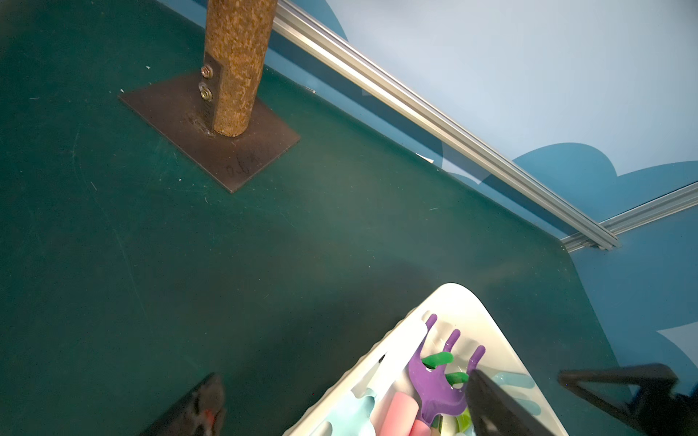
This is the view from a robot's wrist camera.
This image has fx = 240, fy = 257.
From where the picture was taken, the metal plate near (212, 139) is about 27 centimetres away.
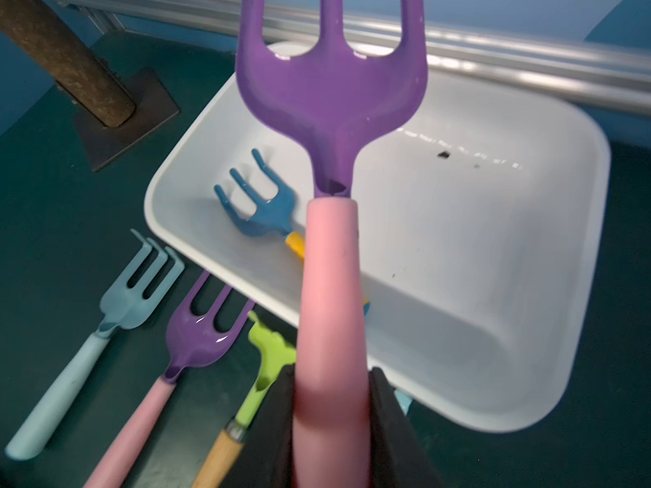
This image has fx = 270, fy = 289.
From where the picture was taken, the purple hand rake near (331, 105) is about 11 centimetres away.
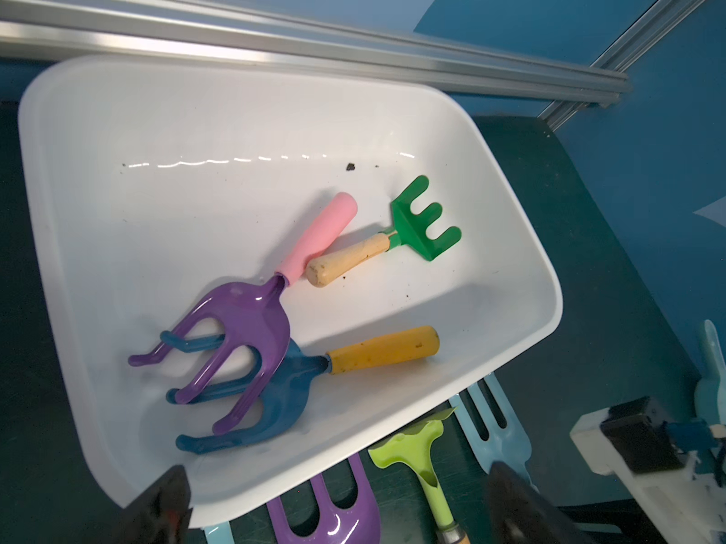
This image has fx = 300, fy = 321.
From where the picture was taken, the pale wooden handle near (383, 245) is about 28 centimetres away.
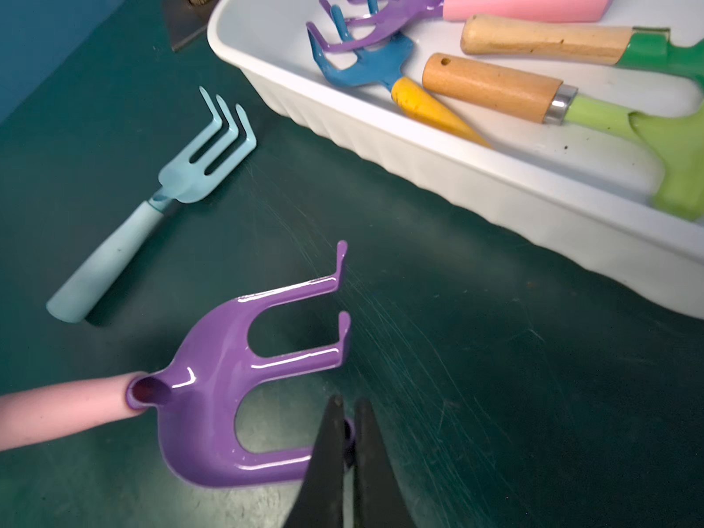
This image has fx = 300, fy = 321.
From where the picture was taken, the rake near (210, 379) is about 14 centimetres away.
